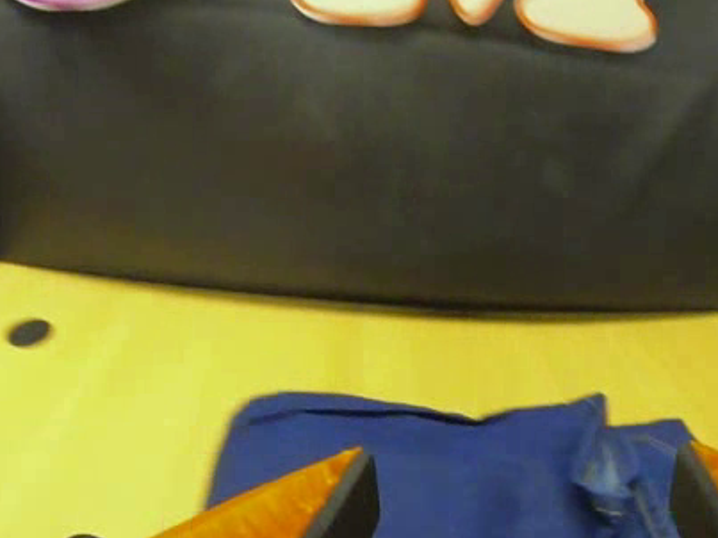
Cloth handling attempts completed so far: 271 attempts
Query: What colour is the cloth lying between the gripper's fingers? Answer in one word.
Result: Blue
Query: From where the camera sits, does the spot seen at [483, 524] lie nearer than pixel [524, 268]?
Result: yep
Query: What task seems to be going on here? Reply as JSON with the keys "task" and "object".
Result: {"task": "handling fabric, possibly to fold or pick it up", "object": "blue cloth"}
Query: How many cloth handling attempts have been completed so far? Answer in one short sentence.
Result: So far, 271 attempts have been completed.
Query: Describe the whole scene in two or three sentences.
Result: A piece of dark blue fabric lies on a bright yellow surface, with the orange and black fingers of a gripper reaching in from the bottom of the view. Behind it is a wide black panel or sheet, with parts of pale, orange-edged printed shapes along the top. There is also a small dark oval spot on the yellow surface at the left.
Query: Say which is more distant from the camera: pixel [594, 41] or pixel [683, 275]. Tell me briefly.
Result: Pixel [683, 275] is the farther one.
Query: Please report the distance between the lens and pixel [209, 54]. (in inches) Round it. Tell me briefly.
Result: Looks like 19 inches.
